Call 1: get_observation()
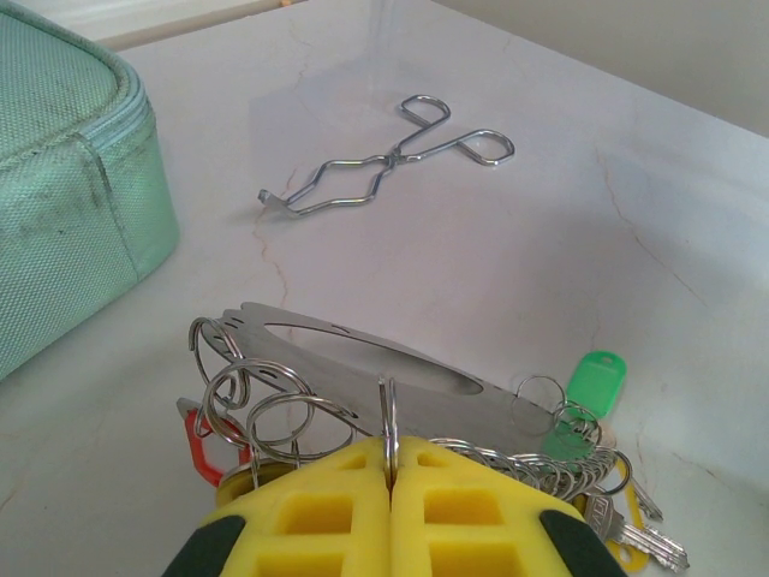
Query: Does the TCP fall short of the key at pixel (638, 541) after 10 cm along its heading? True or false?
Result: false
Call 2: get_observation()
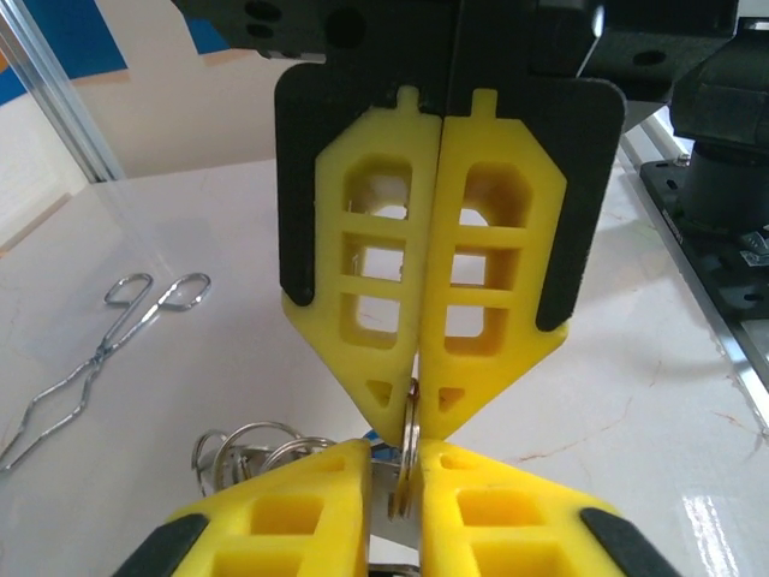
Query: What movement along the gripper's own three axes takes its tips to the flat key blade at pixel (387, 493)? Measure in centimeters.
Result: left by 0.1 cm, down by 0.6 cm, back by 0.2 cm
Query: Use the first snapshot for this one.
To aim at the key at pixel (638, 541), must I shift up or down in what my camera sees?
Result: down
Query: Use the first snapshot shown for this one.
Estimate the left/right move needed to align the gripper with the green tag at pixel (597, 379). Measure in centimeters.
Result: right by 11.0 cm
